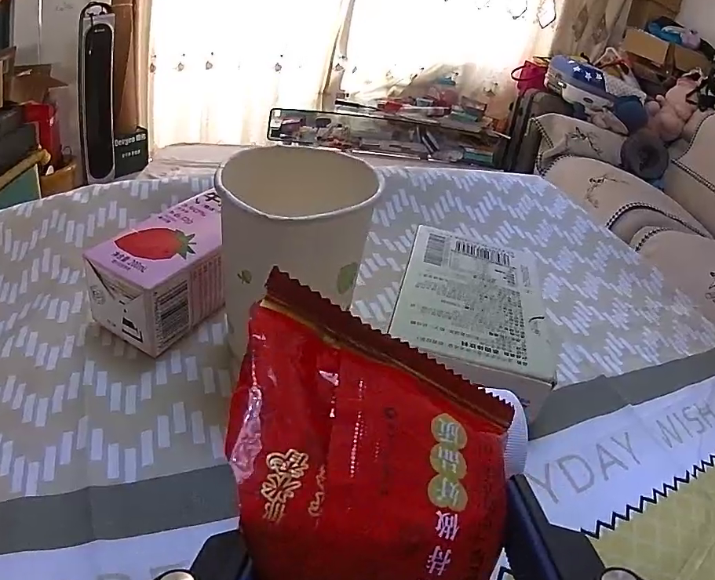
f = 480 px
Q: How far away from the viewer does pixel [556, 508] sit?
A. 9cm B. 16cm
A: B. 16cm
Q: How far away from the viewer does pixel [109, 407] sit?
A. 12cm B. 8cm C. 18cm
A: C. 18cm
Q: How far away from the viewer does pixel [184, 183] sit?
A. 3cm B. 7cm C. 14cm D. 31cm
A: D. 31cm
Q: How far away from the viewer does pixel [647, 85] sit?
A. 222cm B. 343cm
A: A. 222cm
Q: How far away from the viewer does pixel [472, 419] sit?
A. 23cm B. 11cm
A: B. 11cm
